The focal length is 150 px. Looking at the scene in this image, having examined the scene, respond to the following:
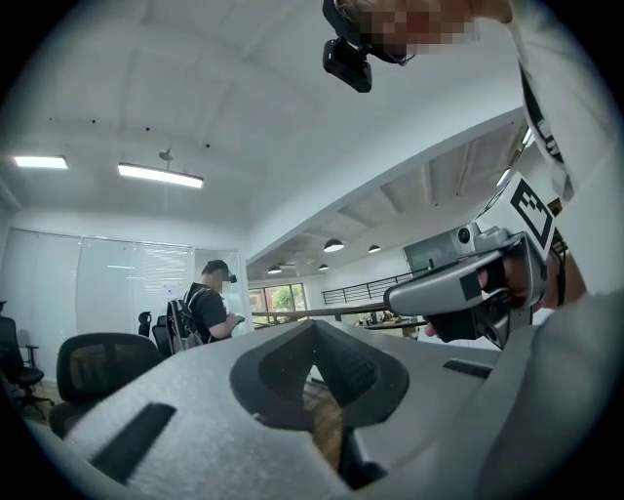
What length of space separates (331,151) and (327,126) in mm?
548

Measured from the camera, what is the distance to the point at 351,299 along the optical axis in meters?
7.207

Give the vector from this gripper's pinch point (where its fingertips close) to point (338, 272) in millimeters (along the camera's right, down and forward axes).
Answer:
(1370, 1271, 7532)

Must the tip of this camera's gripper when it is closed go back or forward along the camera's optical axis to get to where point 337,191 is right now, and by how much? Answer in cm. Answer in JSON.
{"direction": "forward", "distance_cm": 153.5}

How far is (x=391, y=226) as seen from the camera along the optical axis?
6.171m

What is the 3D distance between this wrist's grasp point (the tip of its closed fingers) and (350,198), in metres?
1.722

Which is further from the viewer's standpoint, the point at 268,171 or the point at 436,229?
the point at 436,229

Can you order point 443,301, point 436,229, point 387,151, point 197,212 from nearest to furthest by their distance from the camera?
1. point 443,301
2. point 387,151
3. point 197,212
4. point 436,229

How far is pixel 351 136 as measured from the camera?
154.6 centimetres

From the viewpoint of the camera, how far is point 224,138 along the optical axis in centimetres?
184.9

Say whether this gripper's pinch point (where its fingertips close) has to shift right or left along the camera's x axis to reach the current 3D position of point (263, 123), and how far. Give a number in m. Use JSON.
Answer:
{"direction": "left", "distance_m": 0.772}

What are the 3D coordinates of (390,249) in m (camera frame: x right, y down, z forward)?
(3.516, 0.070, 6.203)

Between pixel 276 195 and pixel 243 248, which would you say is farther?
pixel 243 248

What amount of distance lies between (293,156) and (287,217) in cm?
108.3

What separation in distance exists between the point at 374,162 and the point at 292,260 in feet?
18.049

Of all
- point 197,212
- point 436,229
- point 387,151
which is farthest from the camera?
point 436,229

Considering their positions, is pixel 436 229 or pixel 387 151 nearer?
pixel 387 151

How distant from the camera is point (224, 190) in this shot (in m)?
2.831

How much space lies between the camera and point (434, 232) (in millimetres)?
5132

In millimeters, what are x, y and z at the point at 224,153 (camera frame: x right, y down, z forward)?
(-1582, -1694, 2147)

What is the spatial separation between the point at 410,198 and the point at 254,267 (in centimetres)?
654.6

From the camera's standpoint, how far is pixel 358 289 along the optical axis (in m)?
7.011

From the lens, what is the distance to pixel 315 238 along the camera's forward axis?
6.066 m

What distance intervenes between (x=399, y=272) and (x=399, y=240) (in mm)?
1433

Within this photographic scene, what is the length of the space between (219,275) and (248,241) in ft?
7.316

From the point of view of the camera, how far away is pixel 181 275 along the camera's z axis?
205.1 centimetres

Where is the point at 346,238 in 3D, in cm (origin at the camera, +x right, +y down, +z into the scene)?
(163.0, -44.4, 696.2)
